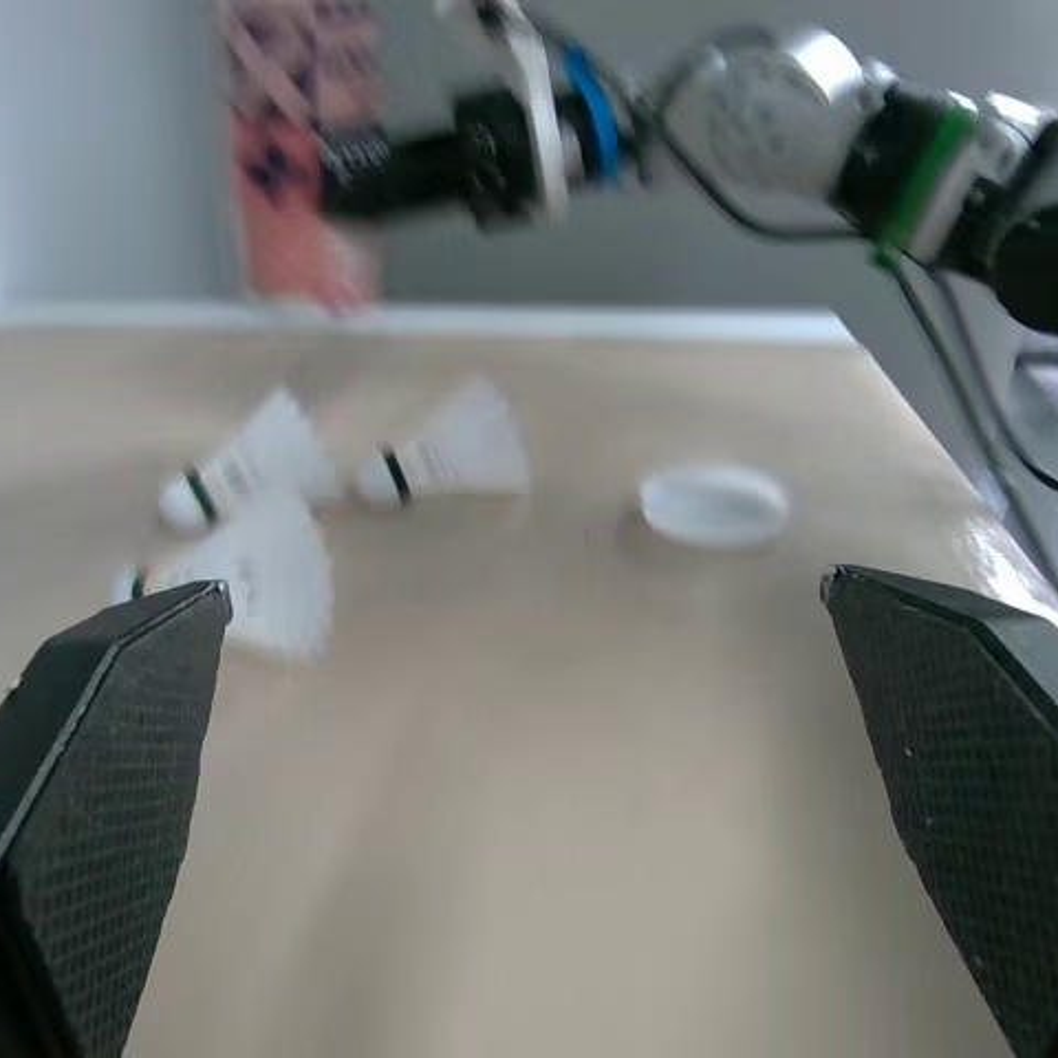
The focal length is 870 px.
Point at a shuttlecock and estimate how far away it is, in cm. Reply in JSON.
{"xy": [278, 452], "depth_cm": 39.9}
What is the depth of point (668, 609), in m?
0.329
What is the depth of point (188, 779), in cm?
8.5
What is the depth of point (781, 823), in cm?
23.3
